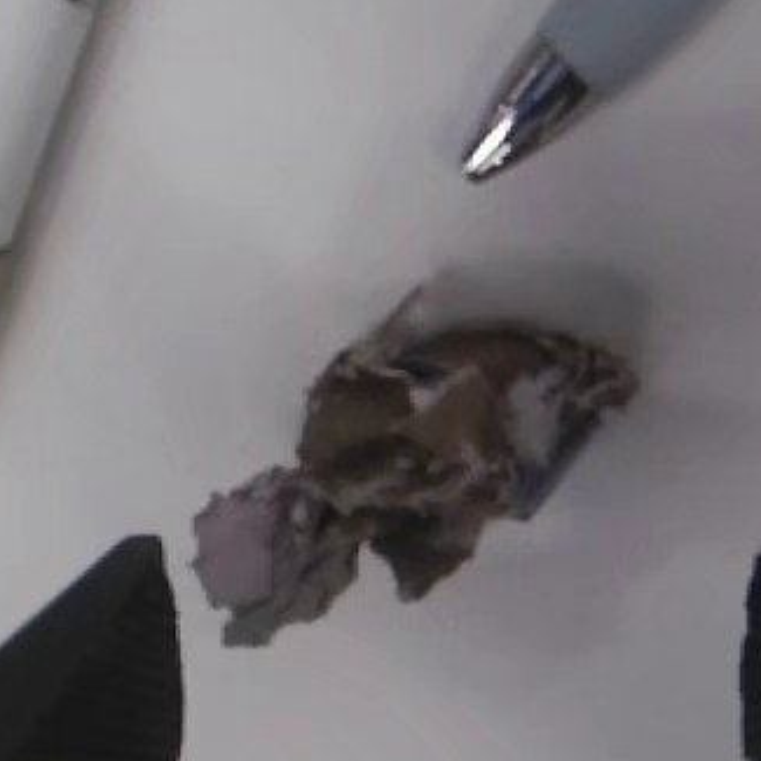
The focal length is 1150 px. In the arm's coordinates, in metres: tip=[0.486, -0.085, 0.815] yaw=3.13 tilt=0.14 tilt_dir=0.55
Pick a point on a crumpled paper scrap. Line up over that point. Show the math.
Crumpled paper scrap: at (417, 450)
Where the gripper would land: (458, 544)
Error right in the image ≈ -0.004 m
Error up in the image ≈ 0.010 m
Image right, in the arm's axes = (cos(yaw), sin(yaw)) = (cos(3.13), sin(3.13)) = (-1.000, 0.012)
Image up, in the arm's axes = (-sin(yaw), cos(yaw)) = (-0.012, -1.000)
Move = error right * image right + error up * image up = -0.004 * (-1.000, 0.012) + 0.010 * (-0.012, -1.000) = (0.004, -0.010) m
Goal = tip + move = (0.486, -0.085) + (0.004, -0.010) = (0.490, -0.095) m
Distance to move = sqrt(0.004^2 + (-0.010)^2) = 0.011 m
Lined up already (within 0.02 m)? 0.011 < 0.02, so yes
